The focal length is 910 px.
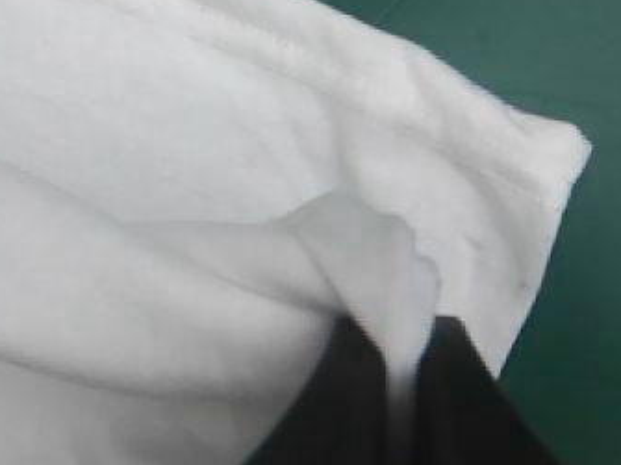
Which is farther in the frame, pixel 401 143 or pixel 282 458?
pixel 401 143

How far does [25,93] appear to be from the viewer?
22.3cm

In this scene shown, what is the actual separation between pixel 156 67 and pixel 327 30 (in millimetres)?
43

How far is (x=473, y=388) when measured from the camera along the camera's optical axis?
0.10 m

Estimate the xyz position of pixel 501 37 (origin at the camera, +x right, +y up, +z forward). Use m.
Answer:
(0.044, 0.045, 0.205)

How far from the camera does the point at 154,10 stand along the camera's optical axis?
219 millimetres

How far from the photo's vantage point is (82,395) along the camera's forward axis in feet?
0.66

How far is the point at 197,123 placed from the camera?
0.709 feet

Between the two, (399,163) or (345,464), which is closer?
(345,464)

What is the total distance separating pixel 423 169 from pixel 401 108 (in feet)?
0.05

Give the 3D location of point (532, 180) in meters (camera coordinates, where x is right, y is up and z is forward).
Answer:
(0.049, 0.011, 0.197)

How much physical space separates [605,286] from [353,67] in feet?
0.24

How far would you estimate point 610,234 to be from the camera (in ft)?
0.65

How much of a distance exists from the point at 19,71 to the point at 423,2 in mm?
98

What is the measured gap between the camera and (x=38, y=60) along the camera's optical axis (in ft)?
0.73

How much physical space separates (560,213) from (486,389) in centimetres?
10.8

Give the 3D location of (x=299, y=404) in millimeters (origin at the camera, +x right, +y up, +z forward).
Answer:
(-1, -17, 96)

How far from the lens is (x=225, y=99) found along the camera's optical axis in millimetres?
215

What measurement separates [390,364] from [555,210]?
0.10 metres

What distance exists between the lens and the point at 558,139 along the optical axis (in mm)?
198
